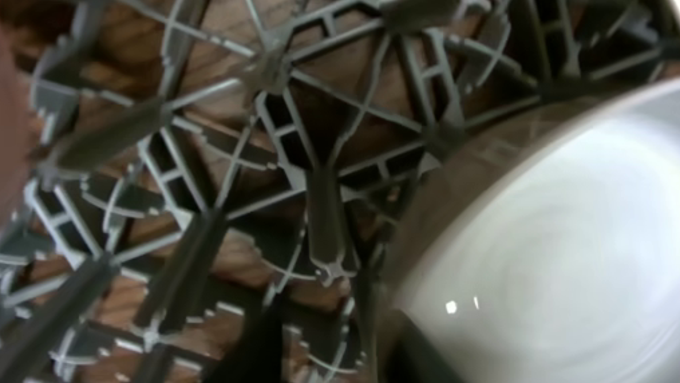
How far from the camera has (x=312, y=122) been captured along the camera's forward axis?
18.4cm

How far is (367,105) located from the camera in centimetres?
18.4

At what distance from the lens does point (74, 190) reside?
0.599 feet

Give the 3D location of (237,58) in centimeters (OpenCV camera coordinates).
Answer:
(-4.2, -5.5, 17.6)

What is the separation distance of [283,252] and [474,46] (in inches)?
4.72

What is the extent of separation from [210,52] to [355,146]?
72 mm

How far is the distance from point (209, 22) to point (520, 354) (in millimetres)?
168

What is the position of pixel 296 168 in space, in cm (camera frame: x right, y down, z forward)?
(-1.9, -1.0, 18.7)

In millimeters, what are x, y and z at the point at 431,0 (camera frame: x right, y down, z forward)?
(34, -70, 157)

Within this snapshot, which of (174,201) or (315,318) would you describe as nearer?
(174,201)

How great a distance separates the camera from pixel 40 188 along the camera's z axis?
180 millimetres

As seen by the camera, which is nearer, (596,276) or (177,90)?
(596,276)

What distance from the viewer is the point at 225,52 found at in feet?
0.577

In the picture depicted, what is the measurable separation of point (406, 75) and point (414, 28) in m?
0.021

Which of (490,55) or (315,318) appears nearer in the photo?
(490,55)

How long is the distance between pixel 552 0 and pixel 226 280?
18.5 centimetres

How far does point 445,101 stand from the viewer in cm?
18.3

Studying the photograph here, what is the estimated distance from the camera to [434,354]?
0.072 m

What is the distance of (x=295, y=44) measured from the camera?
17.5cm

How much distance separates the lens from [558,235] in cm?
13.8

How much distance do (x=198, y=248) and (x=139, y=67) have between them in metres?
0.079

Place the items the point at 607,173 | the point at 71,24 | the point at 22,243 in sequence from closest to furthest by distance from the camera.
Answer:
the point at 607,173 < the point at 71,24 < the point at 22,243

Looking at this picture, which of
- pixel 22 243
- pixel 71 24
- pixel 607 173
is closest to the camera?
pixel 607 173
